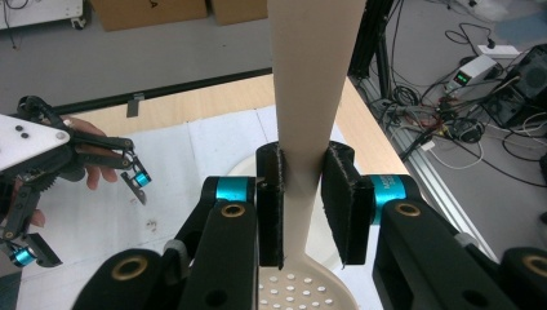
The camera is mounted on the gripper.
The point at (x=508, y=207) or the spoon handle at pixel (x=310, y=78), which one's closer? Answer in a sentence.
Between the spoon handle at pixel (x=310, y=78) and the point at (x=508, y=207), the one more in the foreground is the spoon handle at pixel (x=310, y=78).

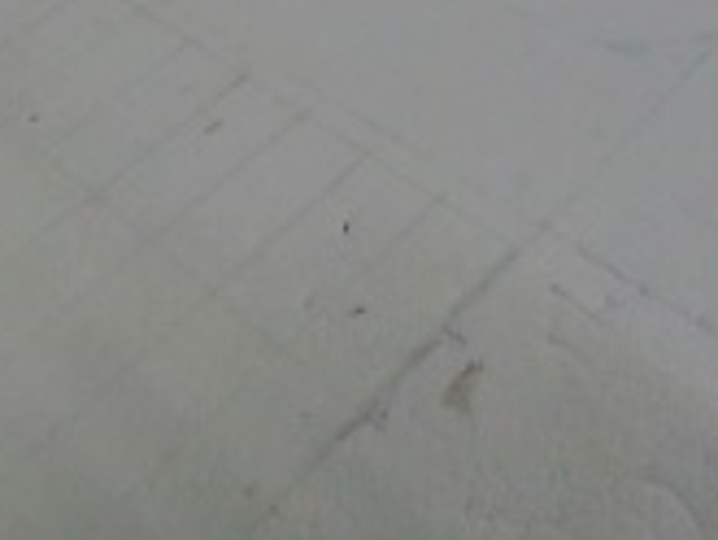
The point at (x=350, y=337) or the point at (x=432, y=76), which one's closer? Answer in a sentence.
Between the point at (x=432, y=76) and the point at (x=350, y=337), the one more in the foreground is the point at (x=350, y=337).

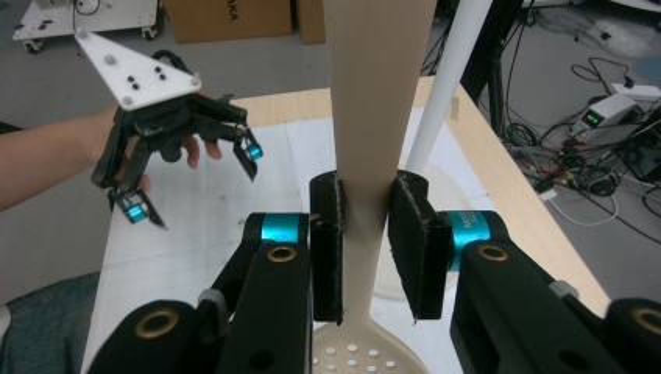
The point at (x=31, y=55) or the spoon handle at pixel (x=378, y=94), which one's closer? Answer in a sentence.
Between the spoon handle at pixel (x=378, y=94) and the point at (x=31, y=55), the one more in the foreground is the spoon handle at pixel (x=378, y=94).

